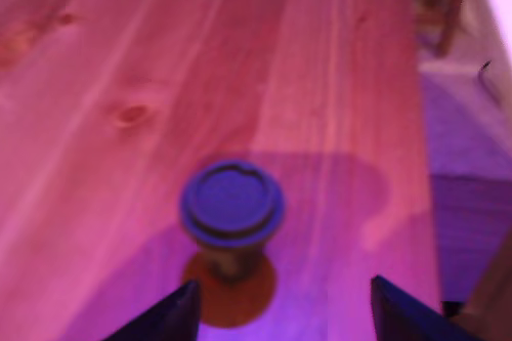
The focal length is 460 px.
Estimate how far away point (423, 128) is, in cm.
24.4
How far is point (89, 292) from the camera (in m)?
0.176
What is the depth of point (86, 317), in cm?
16.9
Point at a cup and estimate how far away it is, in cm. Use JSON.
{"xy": [231, 202], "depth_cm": 15.5}
